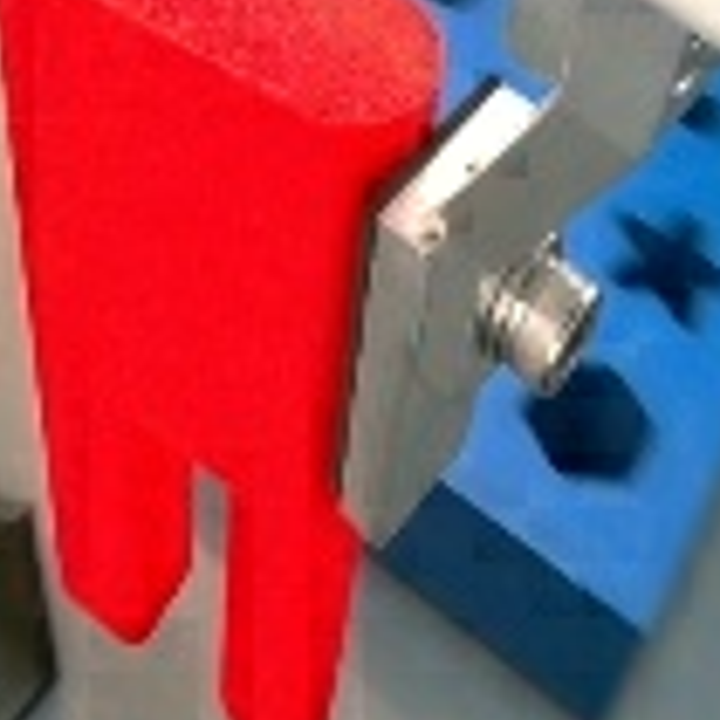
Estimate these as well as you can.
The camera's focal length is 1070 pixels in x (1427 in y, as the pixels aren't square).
For this image, is the surface at x=538, y=264 less than 9.2 centimeters away from the camera?
no
Which one is farther, camera-wise: the surface at x=222, y=85 or the surface at x=85, y=661?
Between the surface at x=85, y=661 and the surface at x=222, y=85, the one that lies farther from the camera is the surface at x=85, y=661.
Work out how far the surface at x=360, y=600 is from the camera's viewpoint.
From the viewpoint of this photo, the surface at x=360, y=600 is 38.7 centimeters away.
What's the distance between the surface at x=222, y=85 and the surface at x=85, y=661?
The surface at x=222, y=85 and the surface at x=85, y=661 sit about 28.0 centimeters from each other.
i need the depth for the surface at x=593, y=140
In this image, the depth of the surface at x=593, y=140 is roughly 10.7 centimeters.
i need the depth for the surface at x=387, y=442
The surface at x=387, y=442 has a depth from the camera of 12.5 centimeters.
Kindly provide the distance between the surface at x=387, y=442 and the surface at x=593, y=140.
The estimated distance from the surface at x=593, y=140 to the surface at x=387, y=442 is 3.4 centimeters.
